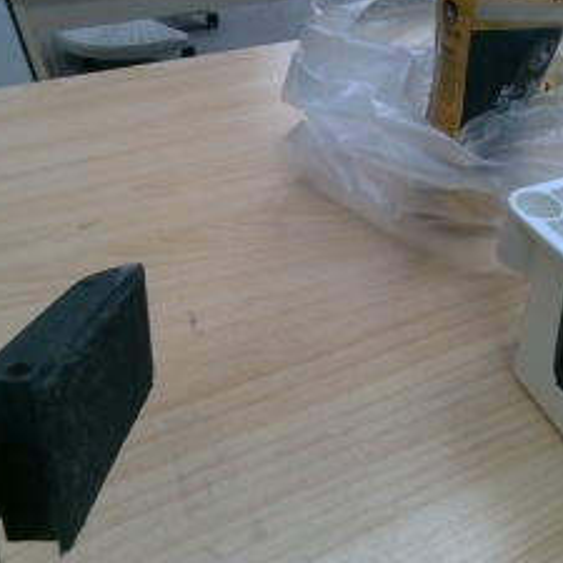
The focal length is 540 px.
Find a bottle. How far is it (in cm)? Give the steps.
Pixel: (506, 1)
Edges: (436, 44), (553, 53)
Apparent span = sqrt((553 - 436)^2 + (53 - 44)^2) = 117 px
True span ≈ 5.0 cm
Distance from the camera = focal length * true span / apparent span = 540 * 5.0 / 117 = 23.1 cm
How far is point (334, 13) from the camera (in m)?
0.312
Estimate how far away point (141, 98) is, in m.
0.417
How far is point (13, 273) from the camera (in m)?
0.274
